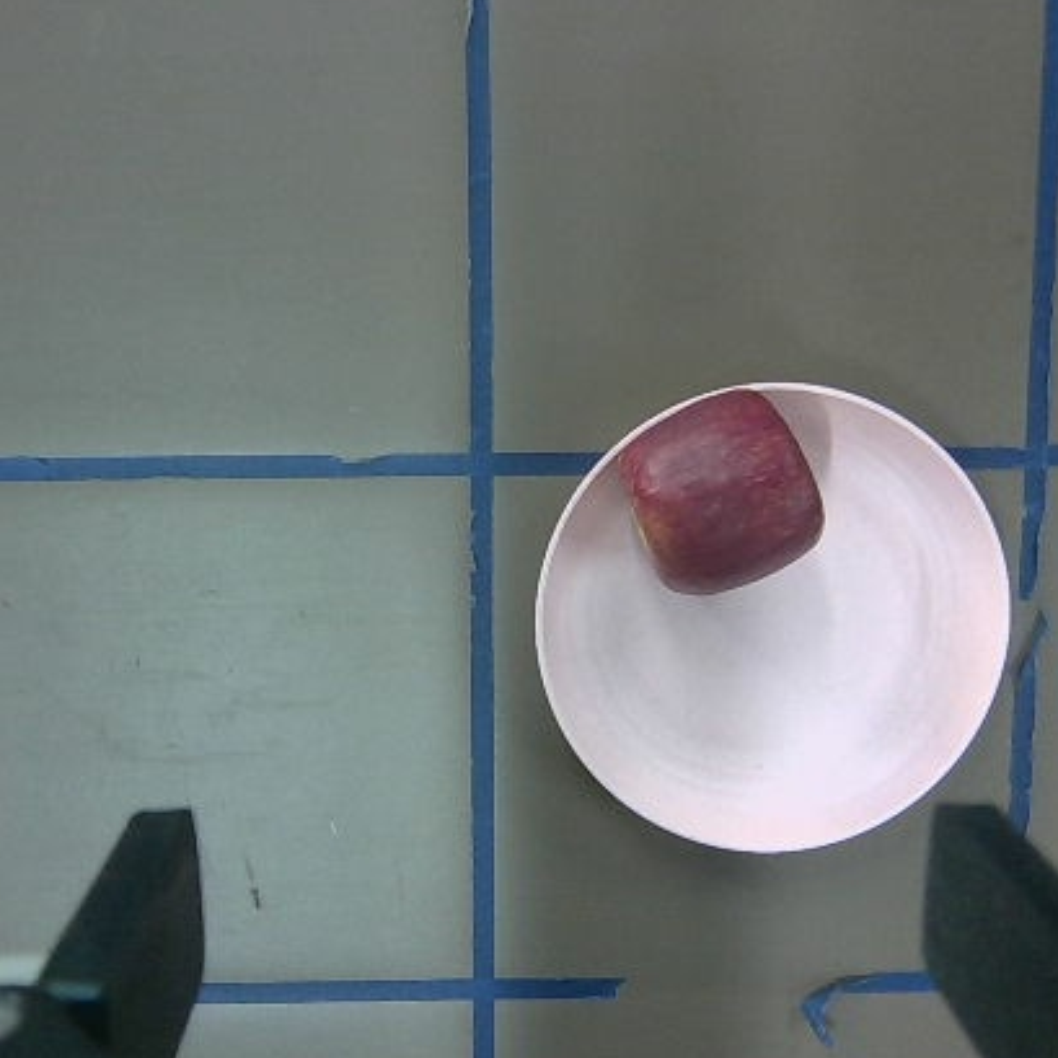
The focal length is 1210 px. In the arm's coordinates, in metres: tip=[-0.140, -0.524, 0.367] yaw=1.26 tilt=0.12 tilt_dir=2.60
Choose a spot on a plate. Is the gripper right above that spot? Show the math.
Plate: pixel (790, 730)
Where the gripper would land: (497, 560)
Gap right in the picture ~ 0.127 m
Gap up in the picture ~ -0.076 m
Picture right, in the arm's axes = (cos(yaw), sin(yaw)) = (cos(1.26), sin(1.26)) = (0.306, 0.952)
Picture up, in the arm's axes = (-sin(yaw), cos(yaw)) = (-0.952, 0.306)
Move = gap right * picture right + gap up * picture up = 0.127 * (0.306, 0.952) + (-0.076) * (-0.952, 0.306) = (0.111, 0.098) m
Goal = tip + move = (-0.140, -0.524) + (0.111, 0.098) = (-0.029, -0.426) m
Distance to move = sqrt(0.111**2 + 0.098**2) = 0.148 m
Lined up (within 0.02 m)? 0.148 >= 0.02, so no
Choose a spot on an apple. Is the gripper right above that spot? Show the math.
Apple: pixel (725, 487)
Where the gripper would land: (497, 560)
Gap right in the picture ~ 0.083 m
Gap up in the picture ~ 0.034 m
Picture right, in the arm's axes = (cos(yaw), sin(yaw)) = (cos(1.26), sin(1.26)) = (0.306, 0.952)
Picture up, in the arm's axes = (-sin(yaw), cos(yaw)) = (-0.952, 0.306)
Move = gap right * picture right + gap up * picture up = 0.083 * (0.306, 0.952) + 0.034 * (-0.952, 0.306) = (-0.007, 0.089) m
Goal = tip + move = (-0.140, -0.524) + (-0.007, 0.089) = (-0.147, -0.435) m
Distance to move = sqrt((-0.007)**2 + 0.089**2) = 0.089 m
Lined up (within 0.02 m)? 0.089 >= 0.02, so no
